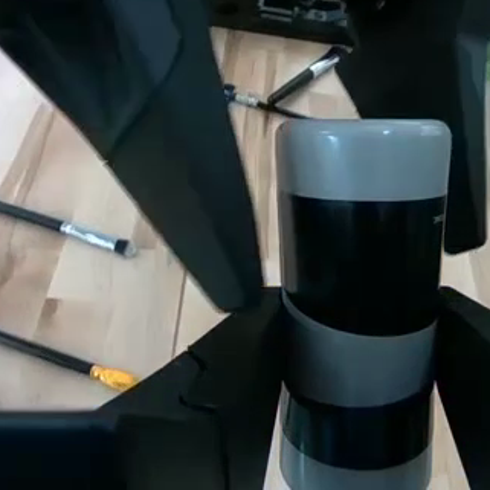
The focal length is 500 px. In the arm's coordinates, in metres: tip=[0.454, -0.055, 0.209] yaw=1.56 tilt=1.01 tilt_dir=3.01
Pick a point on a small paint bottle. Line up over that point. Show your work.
Small paint bottle: pixel (367, 292)
Spot straight below the gripper: (359, 306)
Gap right in the picture ≈ -0.006 m
Gap up in the picture ≈ -0.010 m (measured in the arm's xy plane; from this camera angle, the point appears above the landing spot)
Picture right, in the arm's axes = (cos(yaw), sin(yaw)) = (cos(1.56), sin(1.56)) = (0.011, 1.000)
Picture up, in the arm's axes = (-sin(yaw), cos(yaw)) = (-1.000, 0.011)
Move = gap right × picture right + gap up × picture up = -0.006 × (0.011, 1.000) + (-0.010) × (-1.000, 0.011) = (0.010, -0.006) m
Target = tip + move = (0.454, -0.055) + (0.010, -0.006) = (0.464, -0.061) m
Length of the move = √(0.010² + (-0.006)²) = 0.012 m
Lined up before the move (within 0.02 m)? 0.012 < 0.02, so yes
